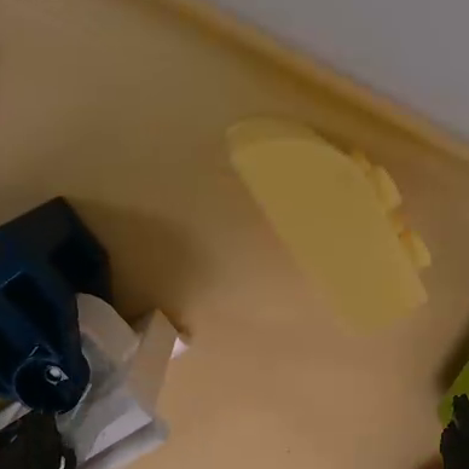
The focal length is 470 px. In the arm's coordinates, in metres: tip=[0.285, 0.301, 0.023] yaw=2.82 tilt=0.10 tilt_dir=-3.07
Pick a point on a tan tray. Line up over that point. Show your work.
Tan tray: pixel (74, 84)
Going straight down, the gripper lands at: (234, 318)
Error right in the image ≈ -0.036 m
Error up in the image ≈ 0.064 m
Image right, in the arm's axes = (cos(yaw), sin(yaw)) = (cos(2.82), sin(2.82)) = (-0.949, 0.316)
Image up, in the arm's axes = (-sin(yaw), cos(yaw)) = (-0.316, -0.949)
Move = error right × image right + error up × image up = -0.036 × (-0.949, 0.316) + 0.064 × (-0.316, -0.949) = (0.014, -0.072) m
New position = tip + move = (0.285, 0.301) + (0.014, -0.072) = (0.299, 0.229) m
Distance to move = √(0.014² + (-0.072)²) = 0.073 m
Lined up already (within 0.02 m)? 0.073 ≥ 0.02, so no
